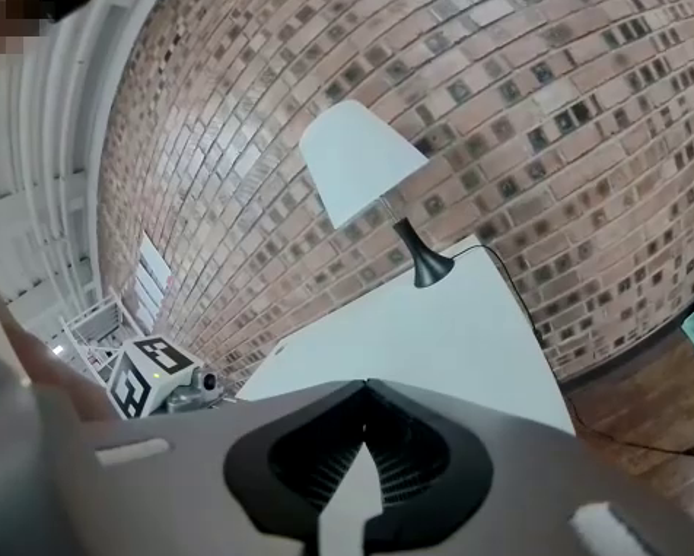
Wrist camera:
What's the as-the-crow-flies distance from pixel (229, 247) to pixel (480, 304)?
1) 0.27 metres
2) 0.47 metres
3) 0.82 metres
3

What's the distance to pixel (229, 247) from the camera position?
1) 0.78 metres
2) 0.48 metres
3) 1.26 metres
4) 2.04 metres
1

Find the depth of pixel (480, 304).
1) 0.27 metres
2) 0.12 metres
1

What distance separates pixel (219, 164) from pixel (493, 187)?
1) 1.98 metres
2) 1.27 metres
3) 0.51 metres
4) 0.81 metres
4

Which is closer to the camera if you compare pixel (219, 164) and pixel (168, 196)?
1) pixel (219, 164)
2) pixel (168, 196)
1

